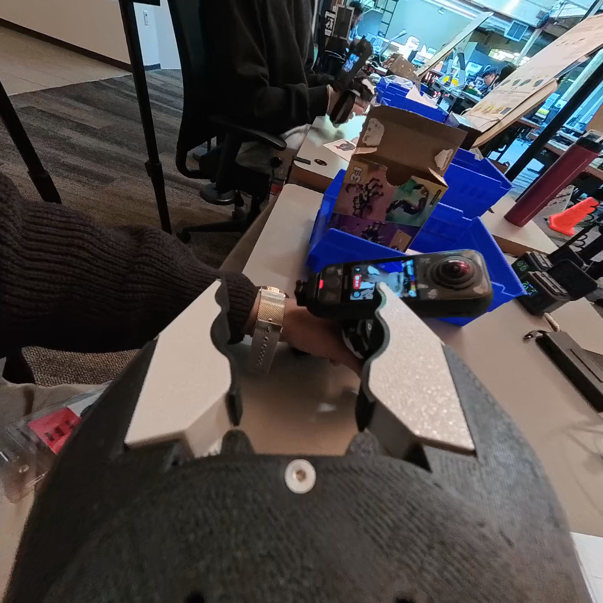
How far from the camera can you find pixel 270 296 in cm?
24.1

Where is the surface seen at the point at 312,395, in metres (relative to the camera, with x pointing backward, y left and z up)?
(-0.281, -0.013, -0.104)

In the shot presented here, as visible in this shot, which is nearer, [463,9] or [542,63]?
[542,63]

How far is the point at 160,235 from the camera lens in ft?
0.725

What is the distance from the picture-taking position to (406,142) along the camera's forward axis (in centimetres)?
36.1

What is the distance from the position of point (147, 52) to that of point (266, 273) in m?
4.481

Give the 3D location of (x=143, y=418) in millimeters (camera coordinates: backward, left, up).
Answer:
(-64, 40, -30)

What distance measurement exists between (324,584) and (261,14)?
1.009 m

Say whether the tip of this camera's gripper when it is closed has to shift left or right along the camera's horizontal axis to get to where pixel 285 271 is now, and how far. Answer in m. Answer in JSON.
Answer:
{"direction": "left", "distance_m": 0.025}

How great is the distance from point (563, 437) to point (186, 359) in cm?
47.9

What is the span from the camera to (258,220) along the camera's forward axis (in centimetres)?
73.1

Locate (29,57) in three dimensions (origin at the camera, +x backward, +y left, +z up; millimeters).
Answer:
(-2547, 2734, 2462)

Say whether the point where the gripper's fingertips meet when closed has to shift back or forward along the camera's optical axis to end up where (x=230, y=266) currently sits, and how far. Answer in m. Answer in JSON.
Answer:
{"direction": "forward", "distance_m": 0.440}

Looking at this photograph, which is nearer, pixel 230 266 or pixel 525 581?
pixel 525 581

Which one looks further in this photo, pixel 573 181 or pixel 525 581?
pixel 573 181

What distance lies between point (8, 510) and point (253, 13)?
3.325 feet

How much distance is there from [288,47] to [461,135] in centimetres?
67.5

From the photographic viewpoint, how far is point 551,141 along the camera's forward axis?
2180mm

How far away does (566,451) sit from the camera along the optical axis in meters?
0.317

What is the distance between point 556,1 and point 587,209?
358.4cm

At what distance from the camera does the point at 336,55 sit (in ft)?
11.427

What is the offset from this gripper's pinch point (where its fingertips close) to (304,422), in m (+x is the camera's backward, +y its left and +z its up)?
(-0.108, -0.003, -0.139)

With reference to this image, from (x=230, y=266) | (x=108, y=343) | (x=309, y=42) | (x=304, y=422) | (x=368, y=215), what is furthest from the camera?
(x=309, y=42)

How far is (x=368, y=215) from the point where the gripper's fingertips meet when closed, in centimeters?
29.2

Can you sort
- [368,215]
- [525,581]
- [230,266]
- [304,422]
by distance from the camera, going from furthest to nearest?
[230,266] > [368,215] > [304,422] > [525,581]

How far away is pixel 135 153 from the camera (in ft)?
6.042

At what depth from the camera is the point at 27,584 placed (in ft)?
0.133
